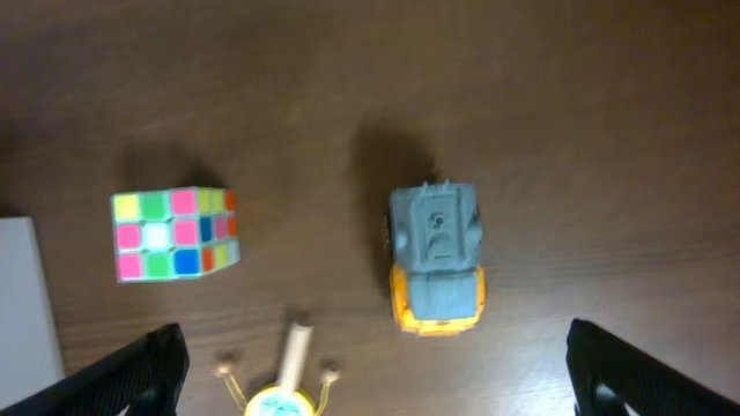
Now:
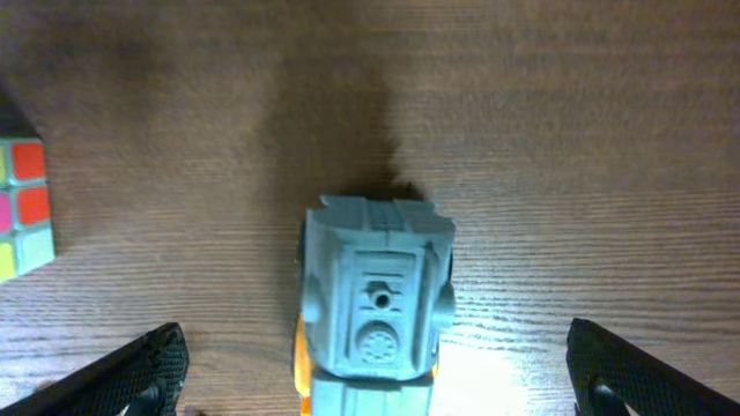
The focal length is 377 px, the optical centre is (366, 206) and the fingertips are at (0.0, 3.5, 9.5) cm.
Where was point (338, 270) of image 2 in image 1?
[414, 209]
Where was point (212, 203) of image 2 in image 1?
[327, 214]
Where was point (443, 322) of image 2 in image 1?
[475, 236]
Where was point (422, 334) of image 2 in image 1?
[464, 238]
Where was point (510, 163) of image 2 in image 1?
[508, 159]
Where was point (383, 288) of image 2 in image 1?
[439, 214]
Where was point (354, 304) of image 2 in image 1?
[425, 227]
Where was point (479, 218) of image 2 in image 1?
[494, 197]
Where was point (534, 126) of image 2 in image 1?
[520, 135]
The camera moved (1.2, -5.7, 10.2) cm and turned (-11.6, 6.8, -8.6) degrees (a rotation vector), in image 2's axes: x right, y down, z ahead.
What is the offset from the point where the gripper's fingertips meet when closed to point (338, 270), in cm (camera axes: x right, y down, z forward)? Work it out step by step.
In image 1: (414, 209)
Lens distortion: small
Without the rotation = (414, 209) rotated by (11.6, -6.8, 8.6) degrees = (374, 136)
Disparity in y = 136 − 270 = -134 px
Pixels from centre = 136 − 206 = -70 px
Depth = (focal length × move down − pixels from centre × move ahead) ÷ disparity = (377 × (-5.7) − (-70) × 10.2) ÷ (-134) = (-2148.9 − (-714)) ÷ (-134) = -1434.9 ÷ (-134) = 10.7 cm
Right of the camera = (x − centre x) × depth ÷ focal length = (338 − 366) × 10.7 ÷ 377 = -0.8 cm
Down from the camera = (y − centre y) × depth ÷ focal length = (270 − 206) × 10.7 ÷ 377 = 1.8 cm
Offset = (right, down, depth) − fingertips = (-0.8, 1.8, 10.7) − (0.0, 3.5, 9.5) = (-0.8, -1.7, 1.2) cm
Between the fingers? no
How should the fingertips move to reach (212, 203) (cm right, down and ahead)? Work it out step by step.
In image 1: (327, 214)
Lens distortion: small
Without the rotation = (327, 214) rotated by (11.6, -6.8, 8.6) degrees = (285, 127)
Disparity in y = 127 − 203 = -76 px
Pixels from centre = 127 − 206 = -79 px
Depth = (focal length × move down − pixels from centre × move ahead) ÷ disparity = (377 × (-5.7) − (-79) × 10.2) ÷ (-76) = (-2148.9 − (-805.8)) ÷ (-76) = -1343.1 ÷ (-76) = 17.7 cm
Right of the camera = (x − centre x) × depth ÷ focal length = (212 − 366) × 17.7 ÷ 377 = -7.2 cm
Down from the camera = (y − centre y) × depth ÷ focal length = (203 − 206) × 17.7 ÷ 377 = -0.1 cm
Offset = (right, down, depth) − fingertips = (-7.2, -0.1, 17.7) − (0.0, 3.5, 9.5) = (-7.2, -3.6, 8.2) cm
Between the fingers? no
